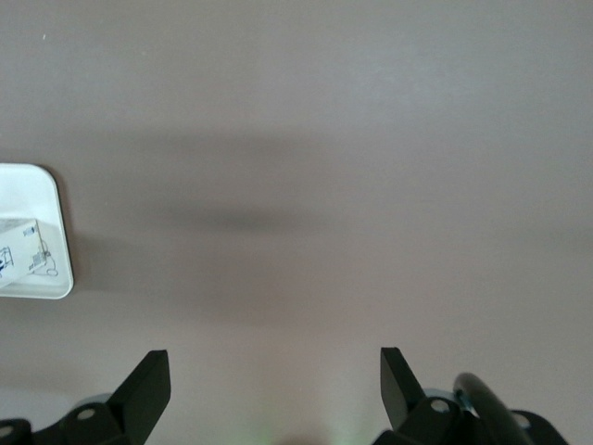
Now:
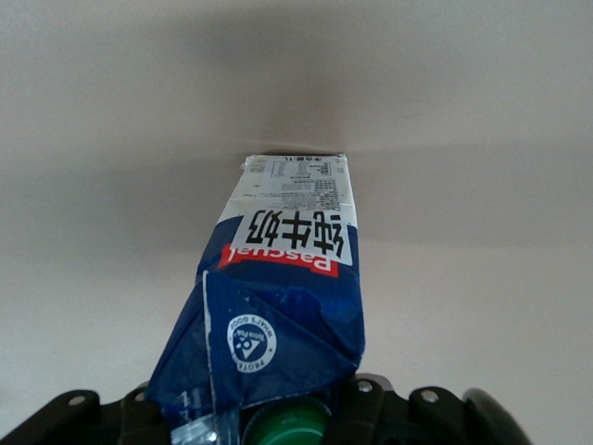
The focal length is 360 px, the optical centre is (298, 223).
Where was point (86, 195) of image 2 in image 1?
[238, 222]
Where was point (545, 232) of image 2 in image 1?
[498, 272]
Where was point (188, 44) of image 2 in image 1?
[329, 152]
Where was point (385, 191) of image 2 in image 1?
[414, 239]
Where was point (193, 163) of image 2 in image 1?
[311, 211]
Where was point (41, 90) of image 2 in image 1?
[241, 161]
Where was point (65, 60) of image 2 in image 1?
[261, 149]
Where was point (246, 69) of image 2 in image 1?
[355, 167]
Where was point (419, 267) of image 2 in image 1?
[428, 289]
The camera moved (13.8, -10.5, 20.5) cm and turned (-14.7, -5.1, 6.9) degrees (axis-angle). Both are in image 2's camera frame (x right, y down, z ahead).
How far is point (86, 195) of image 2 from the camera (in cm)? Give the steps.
Same point in image 1: (238, 222)
Lens distortion: small
Corrected for the turn = (238, 222) rotated by (14.7, 5.1, -6.9) degrees = (264, 134)
Disparity in x = 264 - 86 = 178 px
Pixels from centre = 264 - 298 = -34 px
Depth = (focal length * move right - pixels from centre * move ahead) / disparity = (360 * 13.8 - (-34) * 20.5) / 178 = (4968 - (-697)) / 178 = 5665 / 178 = 31.8 cm
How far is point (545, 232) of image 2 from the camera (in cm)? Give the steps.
Same point in image 1: (498, 272)
Lens distortion: small
Corrected for the turn = (498, 272) rotated by (14.7, 5.1, -6.9) degrees = (543, 151)
Disparity in y = 151 - 232 = -81 px
Pixels from centre = 151 - 223 = -72 px
Depth = (focal length * move down - pixels from centre * move ahead) / disparity = (360 * (-10.5) - (-72) * 20.5) / (-81) = (-3780 - (-1476)) / (-81) = -2304 / (-81) = 28.4 cm
